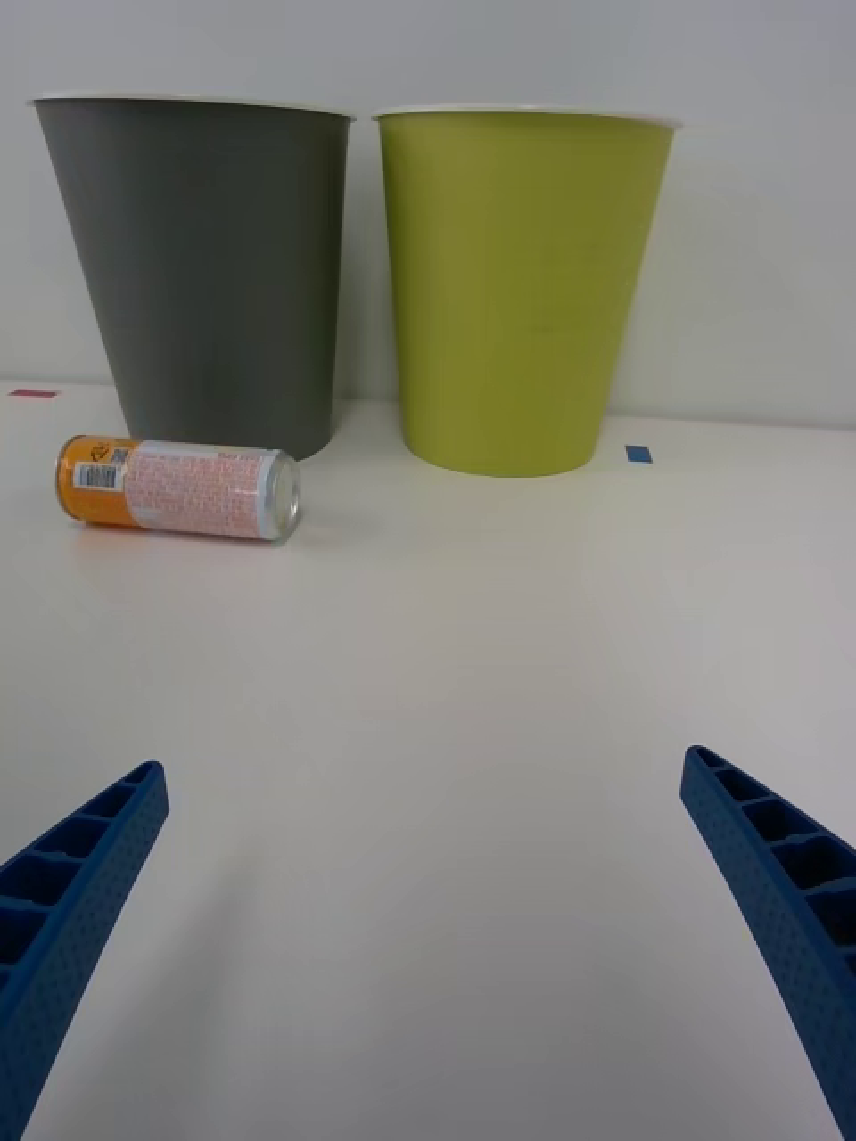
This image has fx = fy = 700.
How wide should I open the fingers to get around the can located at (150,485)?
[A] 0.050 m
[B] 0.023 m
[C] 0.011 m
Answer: [A]
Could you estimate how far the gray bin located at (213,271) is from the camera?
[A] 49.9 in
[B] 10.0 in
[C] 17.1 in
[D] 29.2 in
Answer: [C]
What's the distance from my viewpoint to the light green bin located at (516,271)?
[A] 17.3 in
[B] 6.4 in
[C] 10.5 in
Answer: [A]
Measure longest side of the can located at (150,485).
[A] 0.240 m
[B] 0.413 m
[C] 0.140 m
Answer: [C]
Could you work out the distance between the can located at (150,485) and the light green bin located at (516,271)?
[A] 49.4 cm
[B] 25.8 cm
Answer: [B]
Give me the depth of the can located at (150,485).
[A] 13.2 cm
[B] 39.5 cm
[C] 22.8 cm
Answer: [B]
